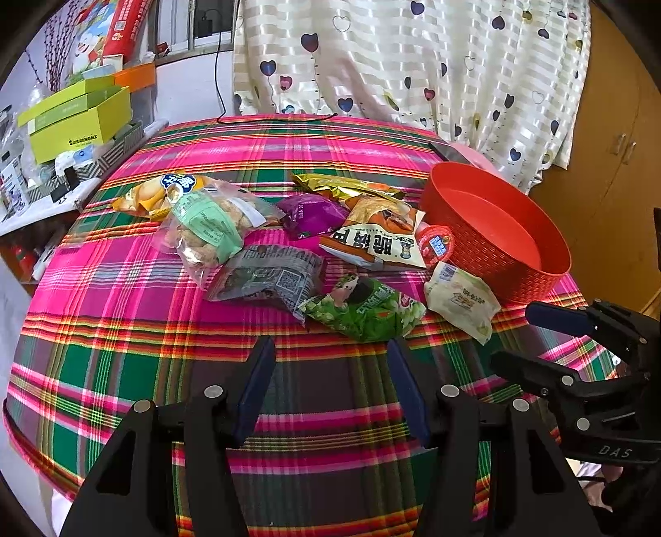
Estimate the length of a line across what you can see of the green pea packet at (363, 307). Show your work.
Actual size ≈ 4.4 cm
Edge pixels: (348, 337), (378, 280)
Size in pixels = sqrt((378 - 348)^2 + (337 - 280)^2) = 64 px
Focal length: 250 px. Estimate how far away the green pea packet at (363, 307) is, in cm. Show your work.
Distance = focal length * actual size / size in pixels = 250 * 4.4 / 64 = 17.2 cm
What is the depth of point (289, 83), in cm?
57.0
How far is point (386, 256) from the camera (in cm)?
19.0
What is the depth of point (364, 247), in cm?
19.5
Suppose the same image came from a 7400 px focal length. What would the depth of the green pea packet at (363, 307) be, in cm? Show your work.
Distance = focal length * actual size / size in pixels = 7400 * 4.4 / 64 = 508.8 cm
